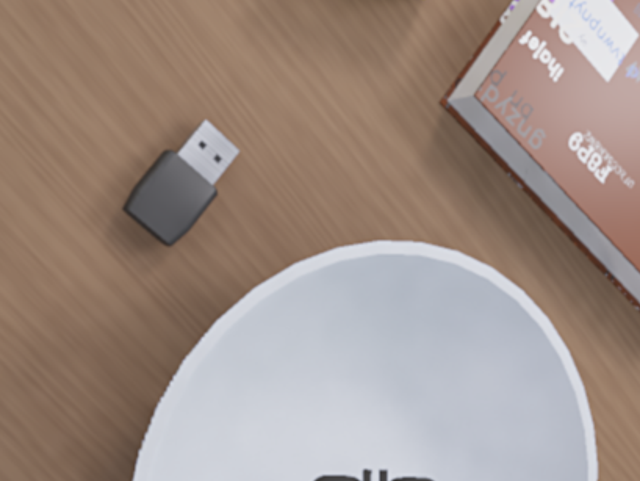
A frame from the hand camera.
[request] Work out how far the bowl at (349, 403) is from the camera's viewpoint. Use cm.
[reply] 27.1 centimetres.
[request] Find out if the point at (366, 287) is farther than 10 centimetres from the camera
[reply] Yes.
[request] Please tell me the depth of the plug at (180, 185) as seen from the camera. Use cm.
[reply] 24.5 centimetres.
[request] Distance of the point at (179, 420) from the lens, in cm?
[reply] 23.6 centimetres.
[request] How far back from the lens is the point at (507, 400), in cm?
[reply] 28.0 centimetres.
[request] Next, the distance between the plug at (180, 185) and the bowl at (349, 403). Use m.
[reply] 0.077 metres.
